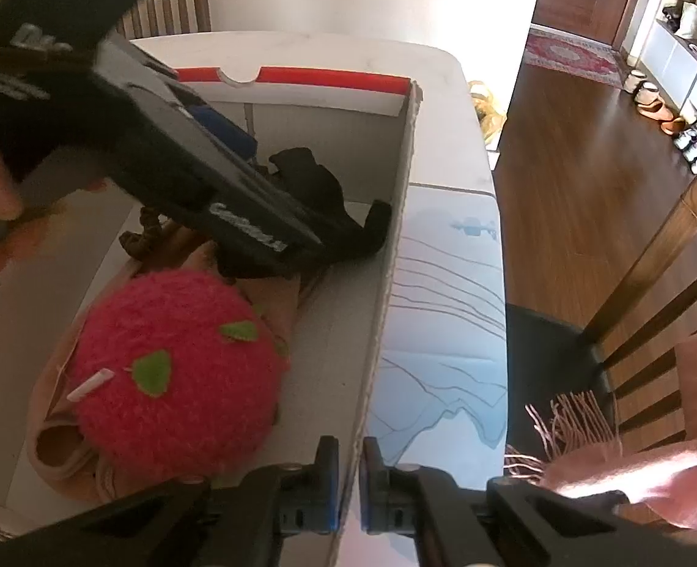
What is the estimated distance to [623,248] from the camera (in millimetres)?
1331

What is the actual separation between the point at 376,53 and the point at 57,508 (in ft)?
1.72

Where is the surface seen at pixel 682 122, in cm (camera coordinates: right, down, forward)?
(167.7, -89.2, 176.1)

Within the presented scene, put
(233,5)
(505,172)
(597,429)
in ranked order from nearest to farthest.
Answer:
(597,429) → (233,5) → (505,172)

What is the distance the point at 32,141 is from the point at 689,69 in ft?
8.80

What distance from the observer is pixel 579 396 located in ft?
1.90

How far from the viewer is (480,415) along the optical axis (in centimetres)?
24.4

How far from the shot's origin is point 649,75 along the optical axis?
2057 millimetres

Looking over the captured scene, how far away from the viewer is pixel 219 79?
260 mm

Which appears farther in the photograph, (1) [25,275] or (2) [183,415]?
(1) [25,275]

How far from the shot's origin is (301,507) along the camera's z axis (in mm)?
95

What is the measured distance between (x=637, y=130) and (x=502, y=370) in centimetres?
216.7

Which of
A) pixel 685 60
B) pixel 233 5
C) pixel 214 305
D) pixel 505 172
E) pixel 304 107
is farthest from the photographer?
pixel 685 60

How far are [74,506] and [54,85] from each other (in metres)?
0.21

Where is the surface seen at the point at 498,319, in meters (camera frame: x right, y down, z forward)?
(0.097, 0.022, 0.282)

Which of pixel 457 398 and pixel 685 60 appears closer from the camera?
pixel 457 398

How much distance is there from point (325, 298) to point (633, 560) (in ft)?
0.79

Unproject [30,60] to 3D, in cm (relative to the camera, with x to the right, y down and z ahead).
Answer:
(-8.4, -6.4, 9.0)

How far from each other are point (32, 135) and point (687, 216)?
0.59m

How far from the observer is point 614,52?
2.28 m

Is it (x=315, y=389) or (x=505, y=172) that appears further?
(x=505, y=172)

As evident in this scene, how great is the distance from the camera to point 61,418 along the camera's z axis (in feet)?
0.56

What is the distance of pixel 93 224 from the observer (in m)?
0.28
